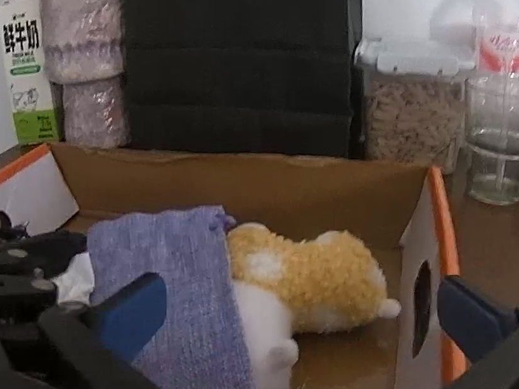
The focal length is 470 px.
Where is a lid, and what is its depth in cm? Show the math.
Location: (427, 58)
Edges: (356, 53), (474, 62)
Span in the image = sqrt((474 - 356)^2 + (62 - 53)^2) = 118 px
True span ≈ 11.6 cm
Distance from the camera = focal length * true span / span in the image = 470 * 11.6 / 118 = 46.2 cm
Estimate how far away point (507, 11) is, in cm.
46.2
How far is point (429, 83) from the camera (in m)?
0.443
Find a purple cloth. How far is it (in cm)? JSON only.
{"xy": [198, 358], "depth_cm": 19.4}
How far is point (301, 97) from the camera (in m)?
0.470
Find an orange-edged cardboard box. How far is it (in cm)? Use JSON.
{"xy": [135, 178], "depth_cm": 37.4}
